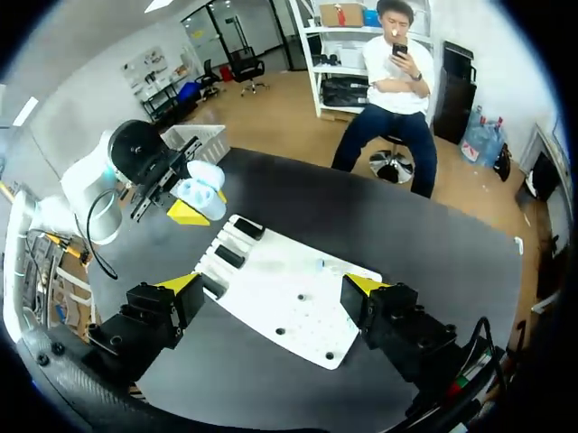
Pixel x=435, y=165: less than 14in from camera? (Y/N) N
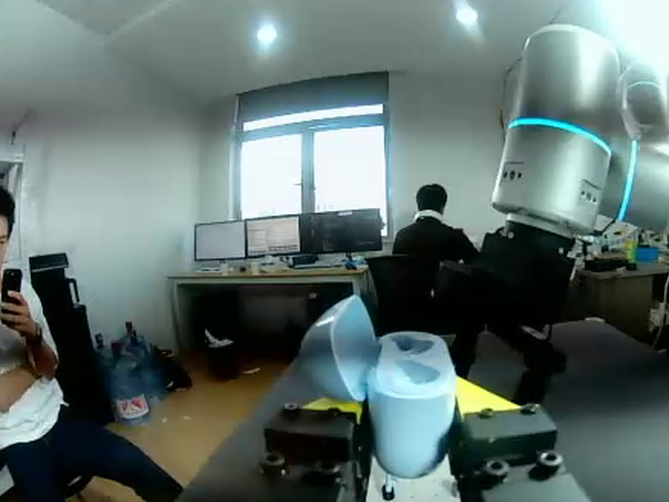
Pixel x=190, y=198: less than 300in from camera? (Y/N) Y
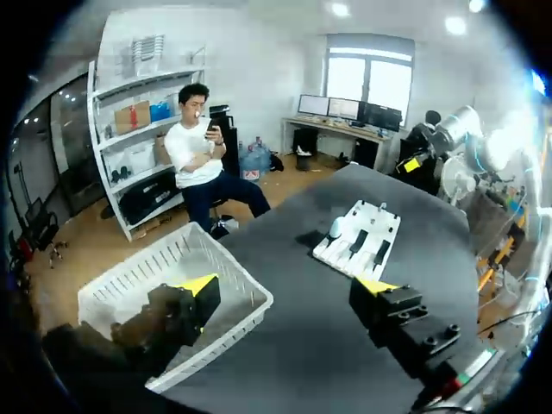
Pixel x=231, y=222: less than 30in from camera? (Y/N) N
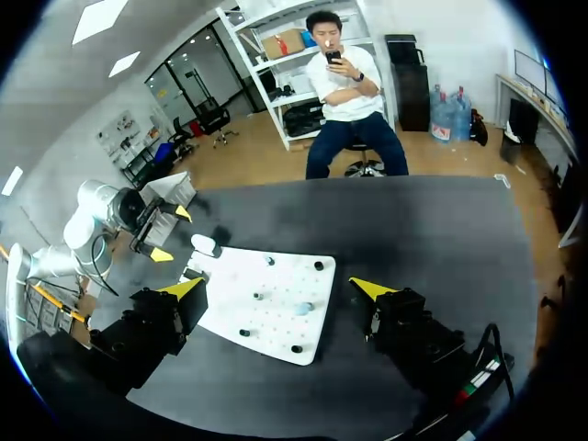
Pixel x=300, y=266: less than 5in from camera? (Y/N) N
